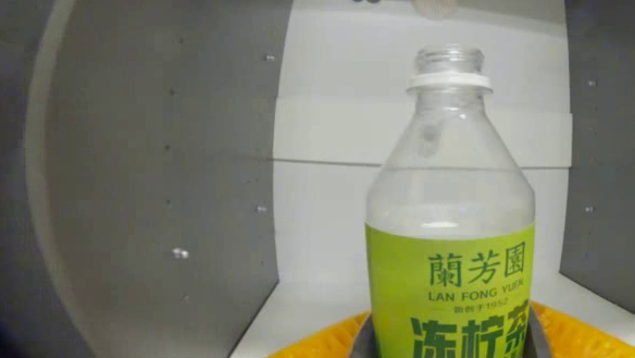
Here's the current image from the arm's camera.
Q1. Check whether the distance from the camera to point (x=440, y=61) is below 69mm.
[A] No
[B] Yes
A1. A

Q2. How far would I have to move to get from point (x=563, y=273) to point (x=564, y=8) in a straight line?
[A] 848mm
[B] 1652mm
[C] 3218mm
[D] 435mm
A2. D

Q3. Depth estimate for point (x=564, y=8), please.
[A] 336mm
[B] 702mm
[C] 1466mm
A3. A

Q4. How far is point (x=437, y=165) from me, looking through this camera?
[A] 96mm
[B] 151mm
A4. A

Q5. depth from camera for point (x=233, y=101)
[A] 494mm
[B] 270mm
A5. B

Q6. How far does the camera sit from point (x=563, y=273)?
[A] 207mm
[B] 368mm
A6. B

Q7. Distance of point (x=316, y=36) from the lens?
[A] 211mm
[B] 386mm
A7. B

